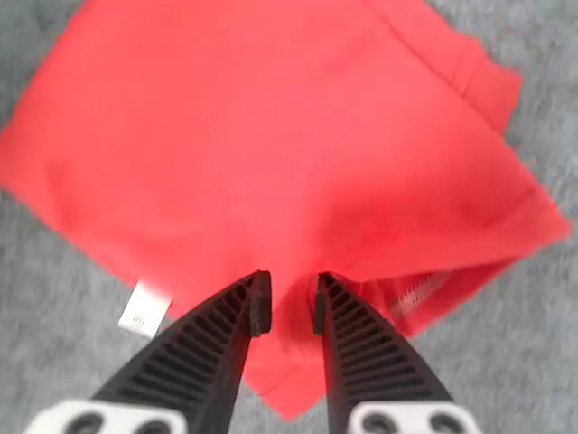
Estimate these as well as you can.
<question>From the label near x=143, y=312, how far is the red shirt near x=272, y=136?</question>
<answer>9.6 centimeters</answer>
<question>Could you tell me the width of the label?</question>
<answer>1.7 centimeters</answer>
